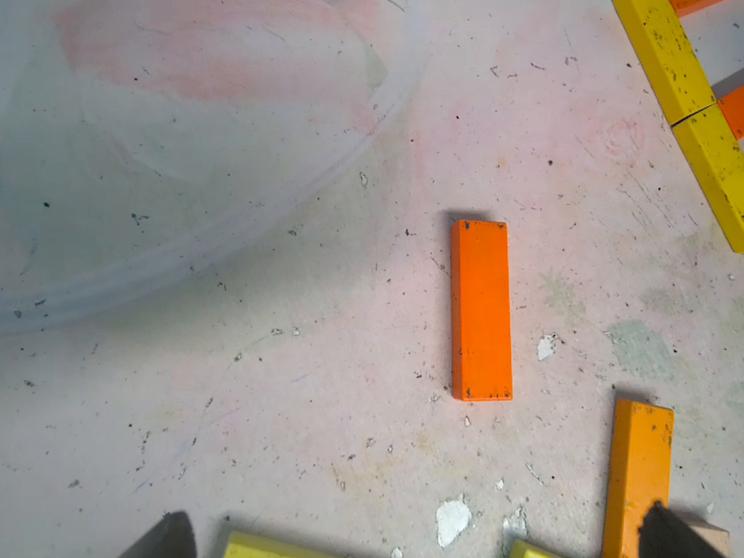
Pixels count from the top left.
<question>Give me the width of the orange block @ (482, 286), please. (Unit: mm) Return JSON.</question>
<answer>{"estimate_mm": 31}</answer>
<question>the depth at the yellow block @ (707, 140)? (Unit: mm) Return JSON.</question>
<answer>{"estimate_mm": 289}</answer>
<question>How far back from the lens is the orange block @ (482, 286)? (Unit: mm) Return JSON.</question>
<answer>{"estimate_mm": 238}</answer>
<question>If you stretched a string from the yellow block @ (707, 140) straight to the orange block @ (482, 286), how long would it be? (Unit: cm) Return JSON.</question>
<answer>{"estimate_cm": 18.0}</answer>
